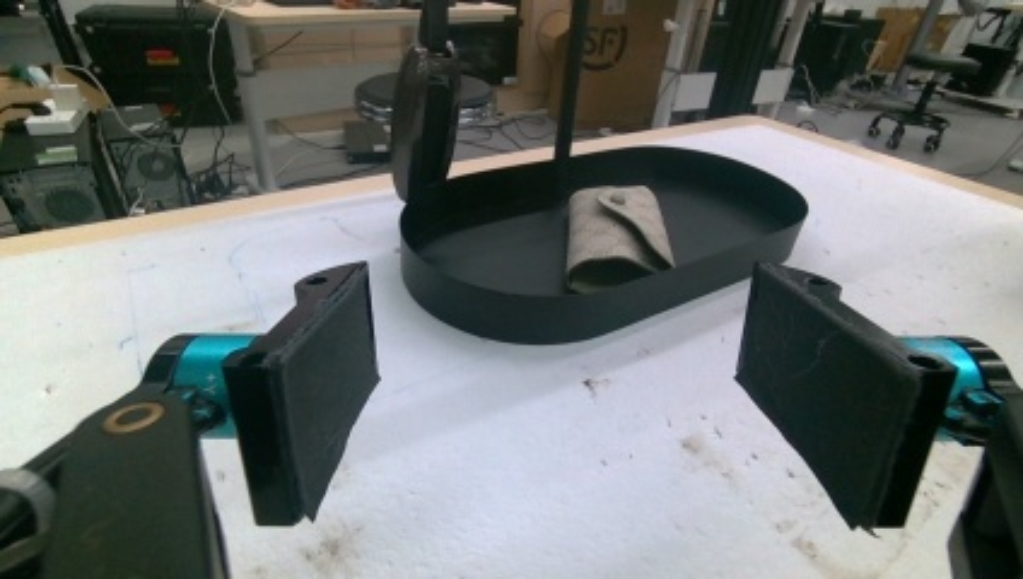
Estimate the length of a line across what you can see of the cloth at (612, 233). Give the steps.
Real size ≈ 5.9 cm
Edge pixels: (568, 244), (662, 223)
Size in the image = sqrt((662 - 568)^2 + (244 - 223)^2) = 96 px
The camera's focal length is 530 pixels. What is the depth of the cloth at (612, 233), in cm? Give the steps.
Distance from the camera = focal length * real size / size in the image = 530 * 5.9 / 96 = 32.6 cm
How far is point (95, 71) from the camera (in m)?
2.098
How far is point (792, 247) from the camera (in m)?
0.349
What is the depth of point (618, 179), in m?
0.432
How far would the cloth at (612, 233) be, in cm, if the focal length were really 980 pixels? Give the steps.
Distance from the camera = focal length * real size / size in the image = 980 * 5.9 / 96 = 60.2 cm
